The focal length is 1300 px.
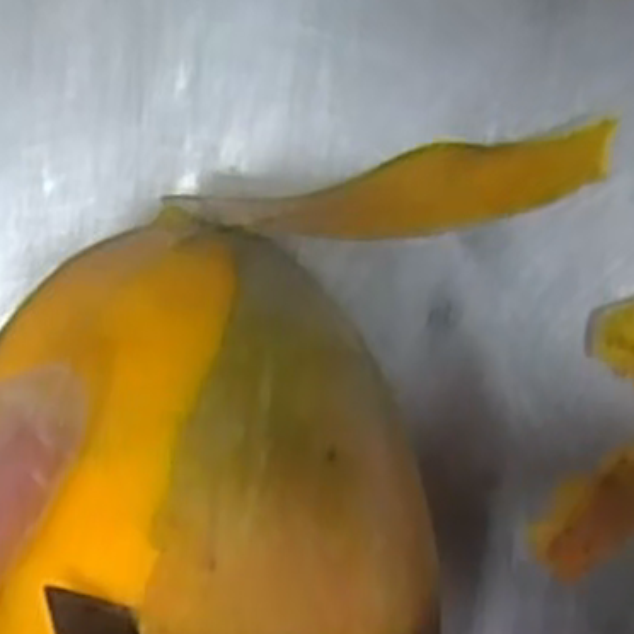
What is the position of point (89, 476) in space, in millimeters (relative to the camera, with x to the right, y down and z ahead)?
(-35, 25, 200)

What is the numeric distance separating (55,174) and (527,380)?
0.114m

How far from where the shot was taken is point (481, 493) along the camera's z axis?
286 mm

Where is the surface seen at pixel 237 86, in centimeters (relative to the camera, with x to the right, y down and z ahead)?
(-1.7, -5.0, 28.6)

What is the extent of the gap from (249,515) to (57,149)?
4.87 inches

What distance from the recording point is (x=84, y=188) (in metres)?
0.290

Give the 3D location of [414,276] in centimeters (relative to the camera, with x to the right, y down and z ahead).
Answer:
(2.1, -0.9, 28.7)

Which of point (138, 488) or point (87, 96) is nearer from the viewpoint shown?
point (138, 488)

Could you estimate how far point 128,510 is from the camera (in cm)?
19.7

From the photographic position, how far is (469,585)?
0.939 ft

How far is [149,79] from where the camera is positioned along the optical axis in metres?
0.287

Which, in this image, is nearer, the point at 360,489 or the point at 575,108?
the point at 360,489

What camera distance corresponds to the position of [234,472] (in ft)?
0.655

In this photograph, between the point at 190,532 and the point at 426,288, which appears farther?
the point at 426,288

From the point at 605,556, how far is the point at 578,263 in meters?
0.065

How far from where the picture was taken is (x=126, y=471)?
200 mm

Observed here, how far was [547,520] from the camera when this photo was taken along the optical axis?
0.287 metres

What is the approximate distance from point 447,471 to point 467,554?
0.019m

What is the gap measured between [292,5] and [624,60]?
71 millimetres

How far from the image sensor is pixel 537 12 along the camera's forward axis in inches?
11.16
